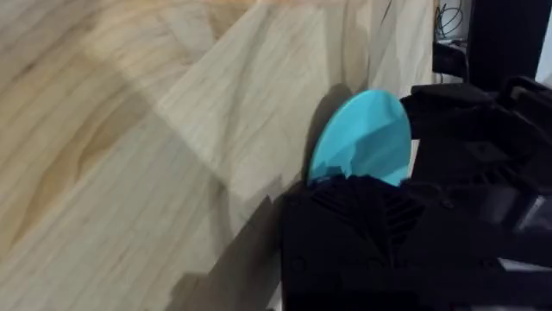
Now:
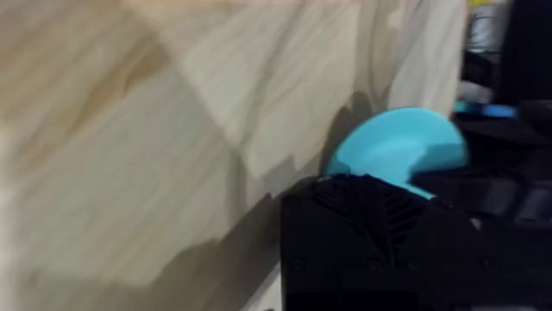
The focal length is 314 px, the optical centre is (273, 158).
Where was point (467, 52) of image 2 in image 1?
[436, 44]
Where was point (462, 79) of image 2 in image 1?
[435, 71]
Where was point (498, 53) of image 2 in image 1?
[466, 42]
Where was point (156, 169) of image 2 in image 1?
[127, 242]
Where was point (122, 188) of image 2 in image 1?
[89, 273]
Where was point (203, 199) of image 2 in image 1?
[185, 258]
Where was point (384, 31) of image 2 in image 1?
[354, 44]
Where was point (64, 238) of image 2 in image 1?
out of view
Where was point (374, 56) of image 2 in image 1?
[348, 71]
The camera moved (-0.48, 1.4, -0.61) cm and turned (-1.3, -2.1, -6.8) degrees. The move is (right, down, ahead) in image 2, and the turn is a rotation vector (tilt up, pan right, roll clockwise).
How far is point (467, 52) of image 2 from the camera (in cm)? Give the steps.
In image 1: (436, 44)
Lens distortion: small
Without the rotation = (436, 44) rotated by (1.3, 2.1, 6.8) degrees = (466, 55)
Parallax in y = 55 - 52 = 3 px, too small to triangulate
Depth: about 101.5 cm
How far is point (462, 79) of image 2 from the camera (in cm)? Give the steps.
In image 1: (435, 71)
Lens distortion: small
Without the rotation = (435, 71) rotated by (1.3, 2.1, 6.8) degrees = (461, 82)
Parallax in y = 82 - 79 = 3 px, too small to triangulate
Depth: about 112.6 cm
